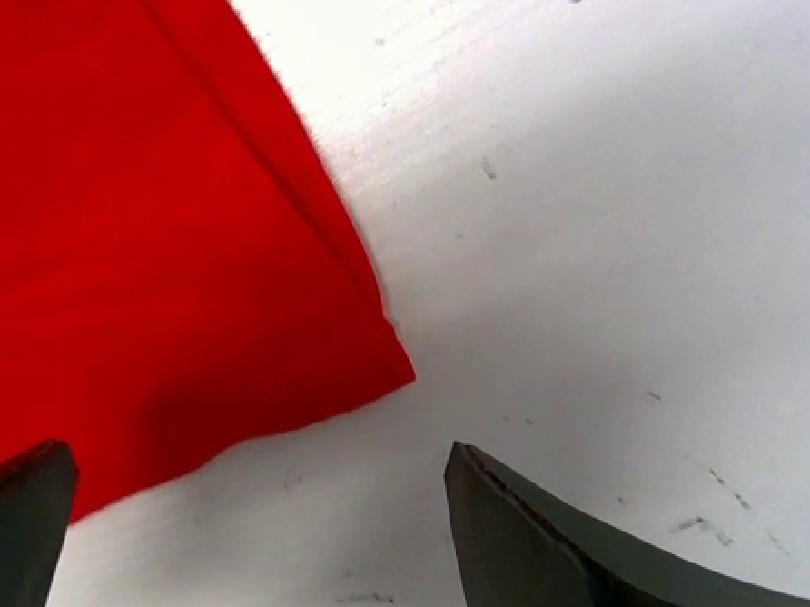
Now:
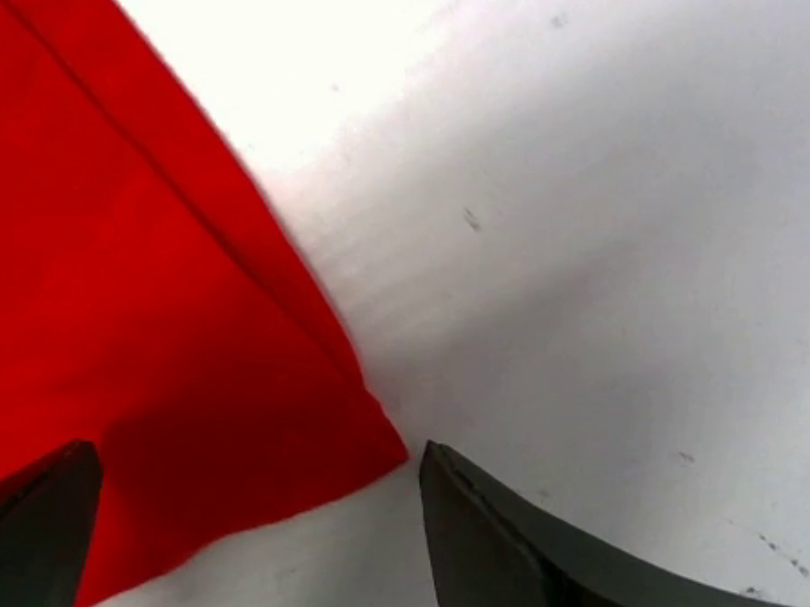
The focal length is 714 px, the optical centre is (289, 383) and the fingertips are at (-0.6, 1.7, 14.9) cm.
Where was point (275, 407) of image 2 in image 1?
[300, 323]
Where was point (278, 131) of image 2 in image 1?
[326, 74]
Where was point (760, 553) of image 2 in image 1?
[709, 487]
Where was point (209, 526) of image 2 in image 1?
[224, 436]
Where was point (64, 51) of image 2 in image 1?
out of view
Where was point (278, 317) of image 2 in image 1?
[311, 241]
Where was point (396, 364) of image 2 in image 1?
[410, 293]
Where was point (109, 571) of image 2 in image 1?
[127, 473]
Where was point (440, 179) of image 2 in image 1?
[464, 129]
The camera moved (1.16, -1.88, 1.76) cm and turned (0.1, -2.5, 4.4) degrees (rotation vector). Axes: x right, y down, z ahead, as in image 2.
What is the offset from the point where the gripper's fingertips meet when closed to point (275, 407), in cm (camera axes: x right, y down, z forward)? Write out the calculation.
Same point in image 1: (300, 323)
Lens distortion: small
Corrected for the turn = (300, 323) rotated by (-0.1, 2.5, -4.4) degrees = (327, 322)
Shift in y = 322 − 407 = -85 px
Pixels from centre = 322 − 383 = -61 px
Depth = (focal length × move down − pixels from centre × move ahead) ÷ shift = (714 × (-1.88) − (-61) × 1.76) ÷ (-85) = (-1342.32 − (-107.36)) ÷ (-85) = -1234.96 ÷ (-85) = 14.5 cm
Right of the camera = (x − centre x) × depth ÷ focal length = (275 − 289) × 14.5 ÷ 714 = -0.3 cm
Down from the camera = (y − centre y) × depth ÷ focal length = (407 − 383) × 14.5 ÷ 714 = 0.5 cm
From the fingertips = (right, down, depth) − fingertips = (-0.3, 0.5, 14.5) − (-0.6, 1.7, 14.9) = (0.3, -1.2, -0.4) cm
Is that point where the fingertips would close? maybe
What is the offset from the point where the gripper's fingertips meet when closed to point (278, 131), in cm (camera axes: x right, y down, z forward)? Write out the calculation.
Same point in image 1: (326, 74)
Lens distortion: small
Corrected for the turn = (326, 74) rotated by (-0.1, 2.5, -4.4) degrees = (333, 72)
Shift in y = 72 − 131 = -59 px
Pixels from centre = 72 − 383 = -311 px
Depth = (focal length × move down − pixels from centre × move ahead) ÷ shift = (714 × (-1.88) − (-311) × 1.76) ÷ (-59) = (-1342.32 − (-547.36)) ÷ (-59) = -794.96 ÷ (-59) = 13.5 cm
Right of the camera = (x − centre x) × depth ÷ focal length = (278 − 289) × 13.5 ÷ 714 = -0.2 cm
Down from the camera = (y − centre y) × depth ÷ focal length = (131 − 383) × 13.5 ÷ 714 = -4.8 cm
From the fingertips = (right, down, depth) − fingertips = (-0.2, -4.8, 13.5) − (-0.6, 1.7, 14.9) = (0.4, -6.5, -1.4) cm
Is that point where the fingertips would close? no
